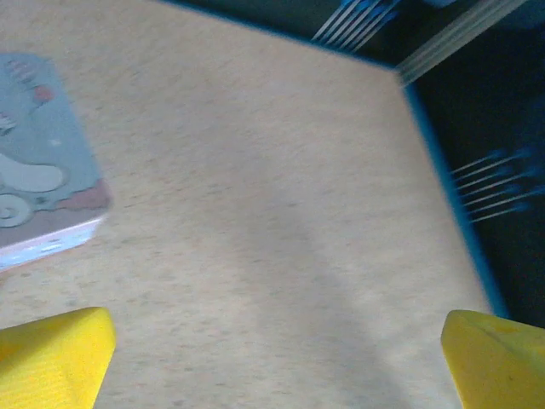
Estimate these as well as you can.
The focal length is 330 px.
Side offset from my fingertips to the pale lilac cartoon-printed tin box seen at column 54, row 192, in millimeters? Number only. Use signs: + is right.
-142
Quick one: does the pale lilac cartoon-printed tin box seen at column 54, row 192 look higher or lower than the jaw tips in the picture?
higher
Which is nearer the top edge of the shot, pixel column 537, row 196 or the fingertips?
pixel column 537, row 196
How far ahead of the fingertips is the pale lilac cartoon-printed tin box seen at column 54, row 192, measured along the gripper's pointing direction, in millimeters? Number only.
119
